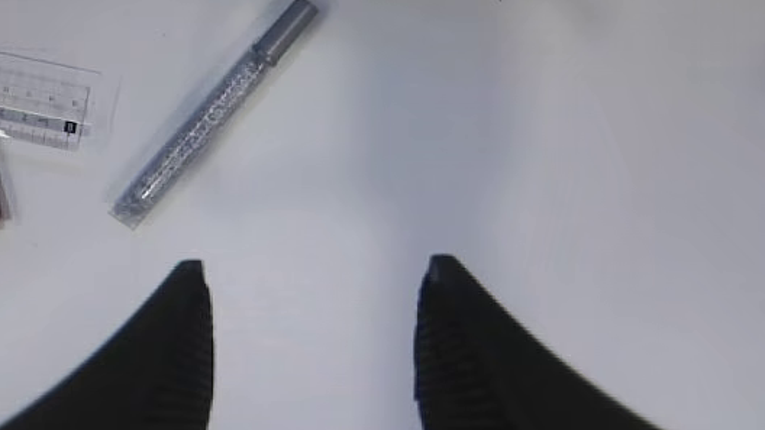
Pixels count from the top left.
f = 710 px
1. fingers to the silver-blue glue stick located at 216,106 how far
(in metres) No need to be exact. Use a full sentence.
The distance from the fingertips to the silver-blue glue stick located at 216,106 is 0.20 meters.
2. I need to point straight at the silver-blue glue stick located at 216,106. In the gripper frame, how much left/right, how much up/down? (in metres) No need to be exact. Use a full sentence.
The alignment correction needed for the silver-blue glue stick located at 216,106 in the gripper's own frame is 0.04 meters left and 0.05 meters down.
